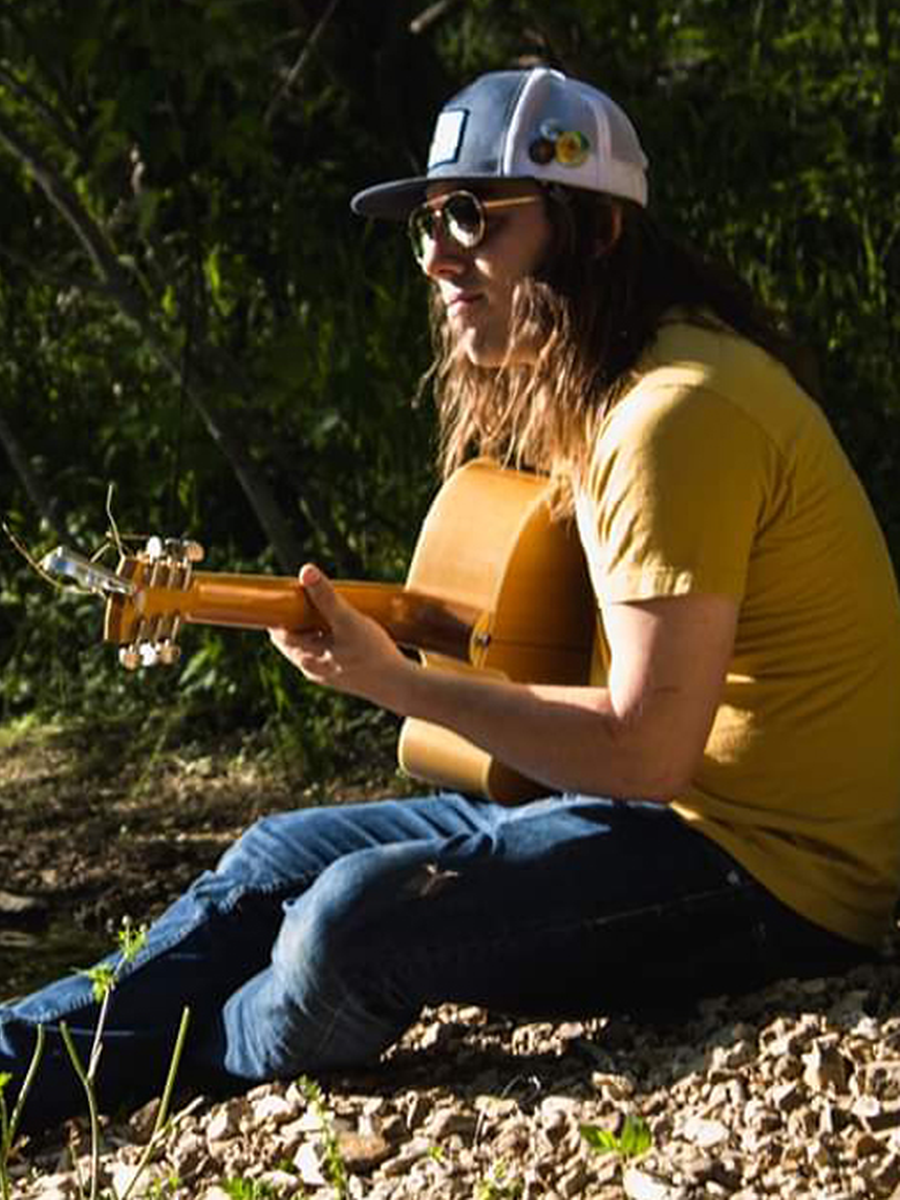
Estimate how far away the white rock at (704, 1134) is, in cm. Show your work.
Opposite edges: (679, 1128), (730, 1137)
Actual span ≈ 5.8 cm
Span in pixels = √((730 - 679)² + (1137 - 1128)²) = 52 px
Focal length ≈ 2850 px
Distance = focal length · actual span / span in pixels = 2850 · 5.8 / 52 = 317.9 cm
